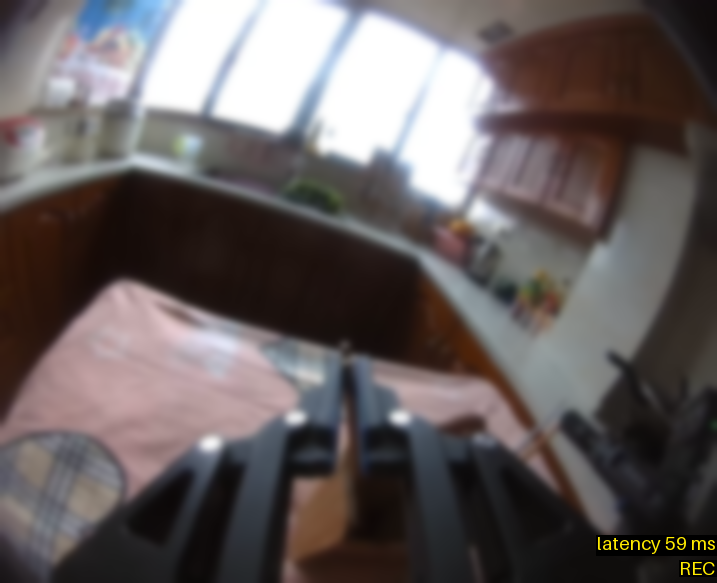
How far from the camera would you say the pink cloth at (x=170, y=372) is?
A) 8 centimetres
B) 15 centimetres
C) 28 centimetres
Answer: C
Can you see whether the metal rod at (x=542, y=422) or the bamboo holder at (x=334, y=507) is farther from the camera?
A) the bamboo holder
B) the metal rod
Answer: B
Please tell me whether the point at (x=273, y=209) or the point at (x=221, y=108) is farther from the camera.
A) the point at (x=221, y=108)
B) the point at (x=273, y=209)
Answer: A
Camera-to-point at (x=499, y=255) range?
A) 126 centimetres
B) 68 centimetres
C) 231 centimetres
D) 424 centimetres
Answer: A
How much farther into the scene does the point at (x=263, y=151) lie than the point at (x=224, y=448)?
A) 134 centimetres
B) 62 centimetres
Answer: A
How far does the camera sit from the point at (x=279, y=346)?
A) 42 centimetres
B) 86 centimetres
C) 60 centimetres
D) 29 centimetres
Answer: A
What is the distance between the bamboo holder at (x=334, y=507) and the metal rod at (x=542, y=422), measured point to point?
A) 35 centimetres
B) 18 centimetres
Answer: B
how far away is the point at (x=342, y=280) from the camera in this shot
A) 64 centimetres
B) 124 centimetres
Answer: B
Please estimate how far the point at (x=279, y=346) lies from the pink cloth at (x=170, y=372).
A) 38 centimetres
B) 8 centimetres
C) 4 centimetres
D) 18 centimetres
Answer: D
